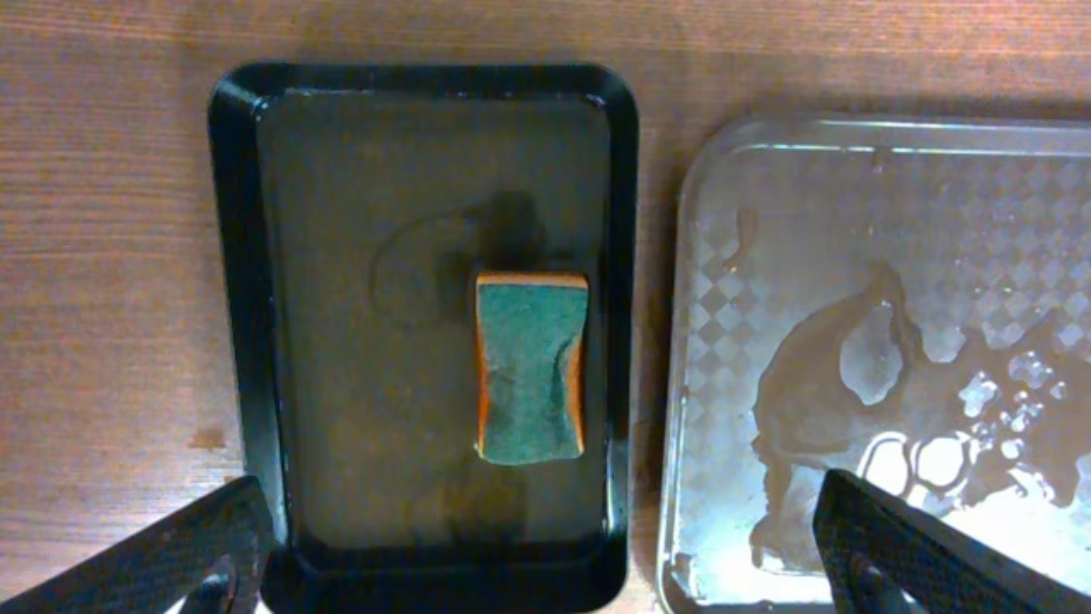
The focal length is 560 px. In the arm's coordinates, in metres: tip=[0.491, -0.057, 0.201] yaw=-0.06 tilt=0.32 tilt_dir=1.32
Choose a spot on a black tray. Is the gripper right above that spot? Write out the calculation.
Black tray: pixel (326, 256)
Going straight down, the gripper lands at: (522, 325)
Error right in the image ≈ -0.103 m
Error up in the image ≈ 0.032 m
Image right, in the arm's axes = (cos(yaw), sin(yaw)) = (cos(-0.06), sin(-0.06)) = (0.998, -0.060)
Image up, in the arm's axes = (-sin(yaw), cos(yaw)) = (0.060, 0.998)
Move = error right · image right + error up · image up = -0.103 · (0.998, -0.060) + 0.032 · (0.060, 0.998) = (-0.101, 0.038) m
New position = tip + move = (0.491, -0.057) + (-0.101, 0.038) = (0.390, -0.019) m
Distance to move = √((-0.101)² + 0.038²) = 0.108 m
Lined up (within 0.02 m)? 0.108 ≥ 0.02, so no
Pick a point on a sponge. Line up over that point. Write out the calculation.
Sponge: pixel (531, 365)
Going straight down, the gripper lands at: (522, 325)
Error right in the image ≈ 0.004 m
Error up in the image ≈ -0.020 m
Image right, in the arm's axes = (cos(yaw), sin(yaw)) = (cos(-0.06), sin(-0.06)) = (0.998, -0.060)
Image up, in the arm's axes = (-sin(yaw), cos(yaw)) = (0.060, 0.998)
Move = error right · image right + error up · image up = 0.004 · (0.998, -0.060) + (-0.020) · (0.060, 0.998) = (0.003, -0.020) m
New position = tip + move = (0.491, -0.057) + (0.003, -0.020) = (0.494, -0.077) m
Distance to move = √(0.003² + (-0.020)²) = 0.02022 m
Already lined up (within 0.02 m)? 0.02022 ≥ 0.02, so no
